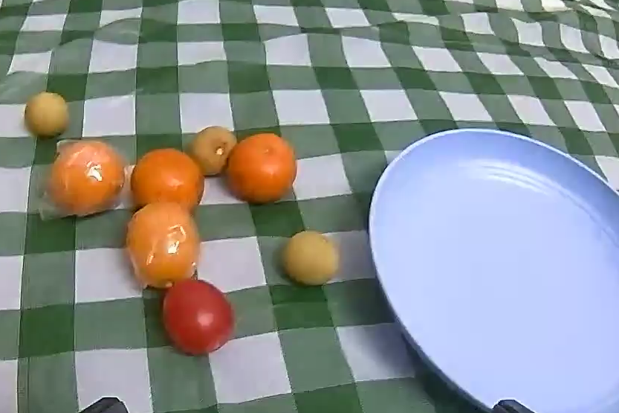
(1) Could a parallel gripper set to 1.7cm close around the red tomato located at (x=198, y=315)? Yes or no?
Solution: No.
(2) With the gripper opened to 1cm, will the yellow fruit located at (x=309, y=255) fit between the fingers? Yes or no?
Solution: No.
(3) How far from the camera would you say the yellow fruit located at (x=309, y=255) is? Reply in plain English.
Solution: Maybe 26.2cm.
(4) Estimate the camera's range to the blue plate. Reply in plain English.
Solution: The camera is 29.4cm from the blue plate.
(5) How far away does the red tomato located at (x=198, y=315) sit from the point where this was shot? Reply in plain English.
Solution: I'd estimate 22.7cm.
